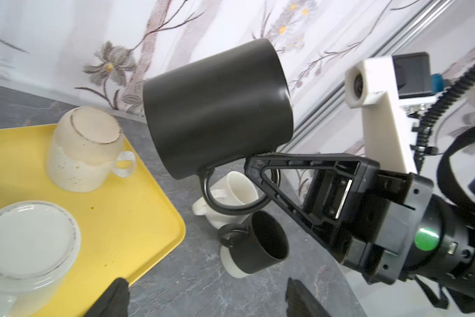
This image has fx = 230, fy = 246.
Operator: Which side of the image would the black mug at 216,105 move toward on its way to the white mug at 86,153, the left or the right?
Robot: left
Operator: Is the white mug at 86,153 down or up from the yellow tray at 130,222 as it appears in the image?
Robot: up
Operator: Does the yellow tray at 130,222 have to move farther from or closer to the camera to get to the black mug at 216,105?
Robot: closer
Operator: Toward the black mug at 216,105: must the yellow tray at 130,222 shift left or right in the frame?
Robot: right
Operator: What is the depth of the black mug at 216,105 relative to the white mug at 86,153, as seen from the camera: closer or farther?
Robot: closer
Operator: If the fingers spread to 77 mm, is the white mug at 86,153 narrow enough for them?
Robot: no
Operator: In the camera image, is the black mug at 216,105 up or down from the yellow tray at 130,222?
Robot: up
